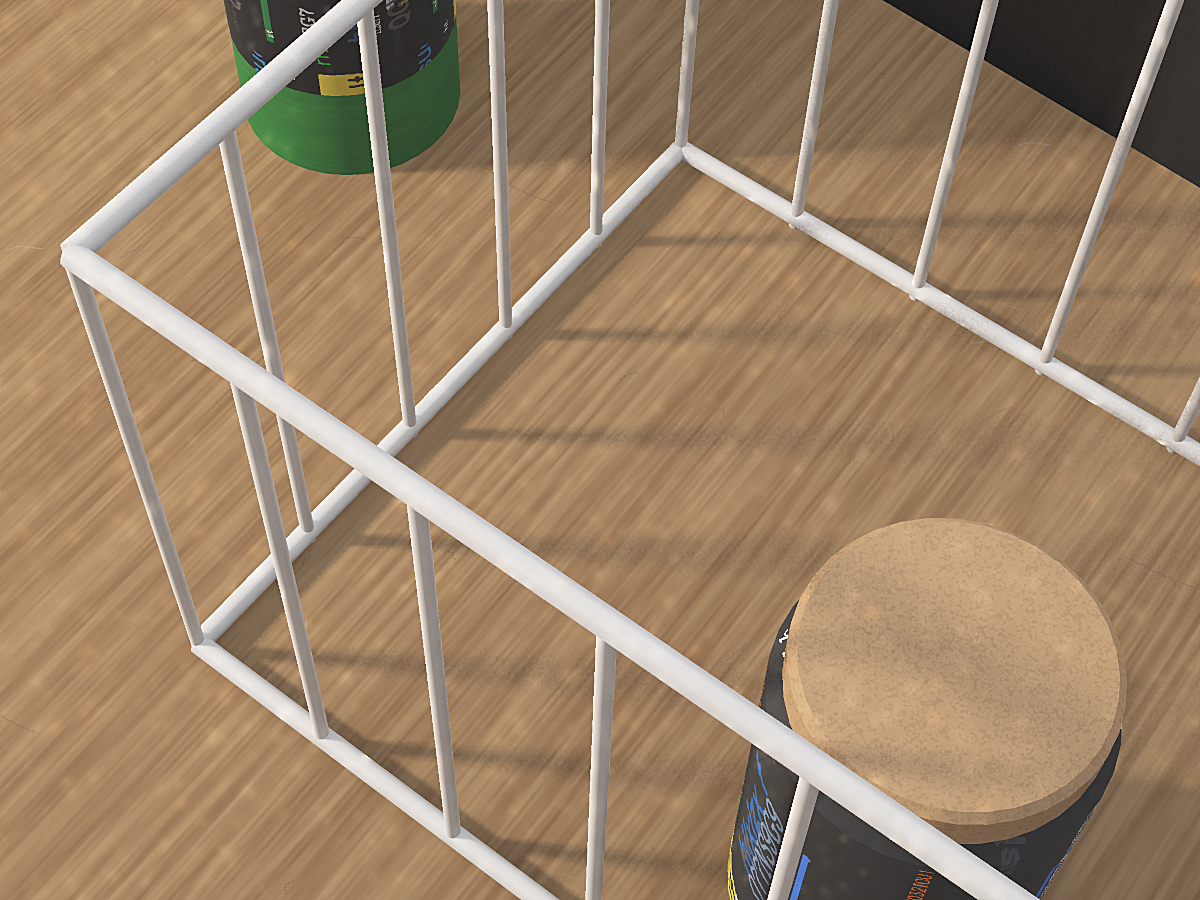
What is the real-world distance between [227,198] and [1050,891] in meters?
0.349

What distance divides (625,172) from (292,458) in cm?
18.3

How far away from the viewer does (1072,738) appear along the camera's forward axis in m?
0.435

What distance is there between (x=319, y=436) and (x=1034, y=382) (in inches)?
12.33

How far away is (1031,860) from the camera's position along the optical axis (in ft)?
1.457

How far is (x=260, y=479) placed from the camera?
17.97 inches

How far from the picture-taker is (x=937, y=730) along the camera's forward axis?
435mm

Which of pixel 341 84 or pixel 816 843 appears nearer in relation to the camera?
pixel 816 843

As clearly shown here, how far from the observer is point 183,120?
27.82 inches

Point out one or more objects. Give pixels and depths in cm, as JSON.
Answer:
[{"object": "jar", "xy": [937, 712], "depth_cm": 43.7}]

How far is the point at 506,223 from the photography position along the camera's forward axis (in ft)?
1.999

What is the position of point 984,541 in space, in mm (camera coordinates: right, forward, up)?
(87, 460, -21)

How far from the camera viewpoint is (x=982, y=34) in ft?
1.856

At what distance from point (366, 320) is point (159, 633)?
0.127 m

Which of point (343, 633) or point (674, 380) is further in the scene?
point (674, 380)

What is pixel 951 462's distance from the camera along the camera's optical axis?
0.639 m

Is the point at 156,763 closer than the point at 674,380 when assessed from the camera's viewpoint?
Yes

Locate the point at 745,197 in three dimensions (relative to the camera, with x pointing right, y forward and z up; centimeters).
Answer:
(4.9, 69.0, 8.6)
